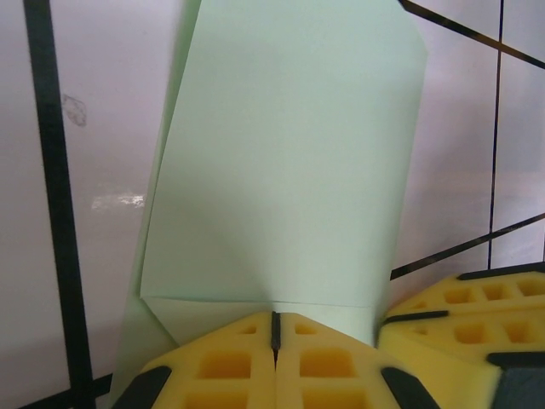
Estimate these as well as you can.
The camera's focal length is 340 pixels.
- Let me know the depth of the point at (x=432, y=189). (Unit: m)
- 0.143 metres.
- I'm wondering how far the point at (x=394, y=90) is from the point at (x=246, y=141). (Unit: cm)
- Just about 6.7 centimetres.
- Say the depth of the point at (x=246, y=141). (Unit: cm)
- The depth is 8.6 centimetres.
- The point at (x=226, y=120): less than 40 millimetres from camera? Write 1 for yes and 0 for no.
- 0
